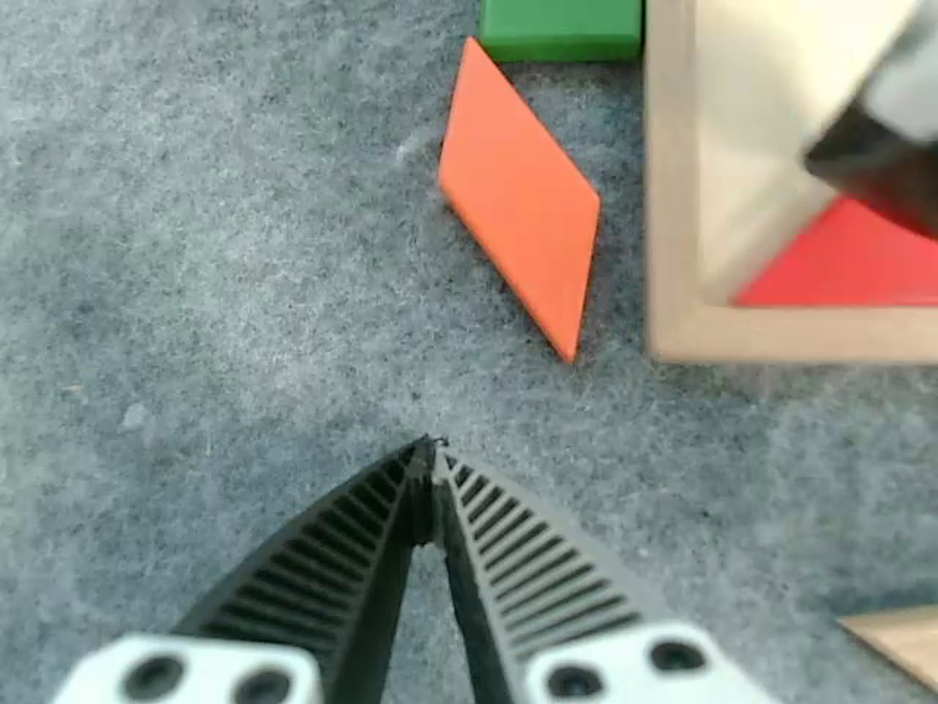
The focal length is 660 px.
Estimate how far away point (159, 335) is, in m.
0.155
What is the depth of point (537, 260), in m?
0.134
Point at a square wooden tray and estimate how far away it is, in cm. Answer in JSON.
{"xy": [748, 77], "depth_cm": 14.1}
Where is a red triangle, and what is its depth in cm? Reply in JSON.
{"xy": [852, 257], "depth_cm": 12.4}
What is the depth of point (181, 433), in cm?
15.0
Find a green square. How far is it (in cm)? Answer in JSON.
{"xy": [522, 30], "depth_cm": 14.3}
